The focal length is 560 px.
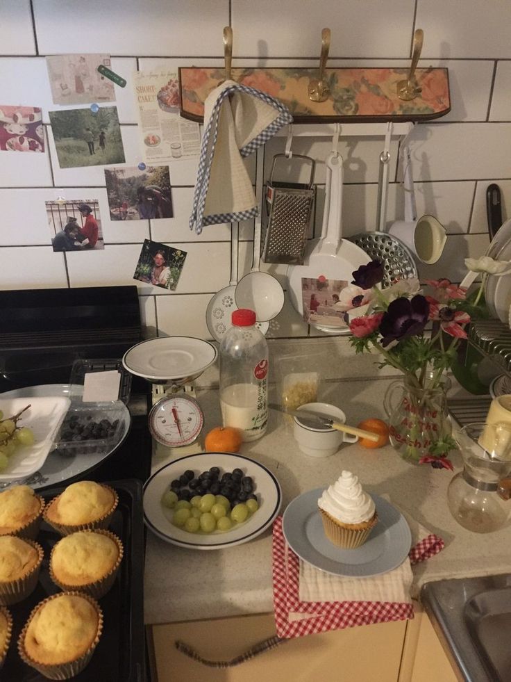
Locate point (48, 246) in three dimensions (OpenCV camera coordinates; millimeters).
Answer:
(-422, -193, 1146)

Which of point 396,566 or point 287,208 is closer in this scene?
point 396,566

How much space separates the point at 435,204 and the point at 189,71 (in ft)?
1.89

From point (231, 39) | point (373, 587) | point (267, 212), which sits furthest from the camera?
point (267, 212)

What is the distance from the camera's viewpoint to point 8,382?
1173 mm

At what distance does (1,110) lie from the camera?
1026 mm

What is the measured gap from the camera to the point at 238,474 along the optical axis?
0.96 m

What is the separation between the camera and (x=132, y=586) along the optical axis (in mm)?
723

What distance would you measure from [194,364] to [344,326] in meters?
0.33

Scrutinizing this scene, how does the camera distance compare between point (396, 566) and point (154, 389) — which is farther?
point (154, 389)

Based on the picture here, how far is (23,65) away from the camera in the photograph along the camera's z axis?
1.00 m

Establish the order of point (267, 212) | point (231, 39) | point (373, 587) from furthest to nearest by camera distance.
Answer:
point (267, 212) → point (231, 39) → point (373, 587)

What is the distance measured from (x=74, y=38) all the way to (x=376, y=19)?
0.56 metres

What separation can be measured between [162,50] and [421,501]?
36.4 inches

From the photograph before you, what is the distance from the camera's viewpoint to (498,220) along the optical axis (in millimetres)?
1212

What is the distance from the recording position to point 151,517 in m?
0.88

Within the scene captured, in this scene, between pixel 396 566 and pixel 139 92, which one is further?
pixel 139 92

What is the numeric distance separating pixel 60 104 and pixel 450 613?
1.07m

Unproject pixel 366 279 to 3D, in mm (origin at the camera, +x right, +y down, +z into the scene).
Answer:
(186, -102, 939)

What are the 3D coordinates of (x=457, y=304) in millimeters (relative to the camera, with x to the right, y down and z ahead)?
(353, -63, 979)

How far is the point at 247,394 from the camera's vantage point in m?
1.09

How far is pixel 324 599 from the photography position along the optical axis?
0.77 metres

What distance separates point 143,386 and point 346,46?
79 centimetres
